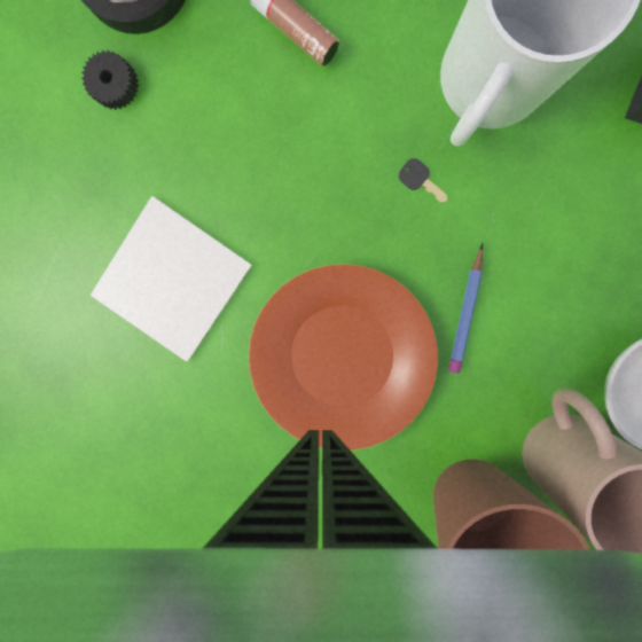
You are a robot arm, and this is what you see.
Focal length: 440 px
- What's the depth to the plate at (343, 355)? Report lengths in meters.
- 0.357 m
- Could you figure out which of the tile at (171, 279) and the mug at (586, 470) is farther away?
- the tile
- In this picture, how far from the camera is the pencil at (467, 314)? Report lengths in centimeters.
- 34.3 cm
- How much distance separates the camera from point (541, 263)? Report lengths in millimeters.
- 344 mm
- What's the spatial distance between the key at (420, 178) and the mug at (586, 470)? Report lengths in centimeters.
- 23.3 cm
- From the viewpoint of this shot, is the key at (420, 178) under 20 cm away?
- no
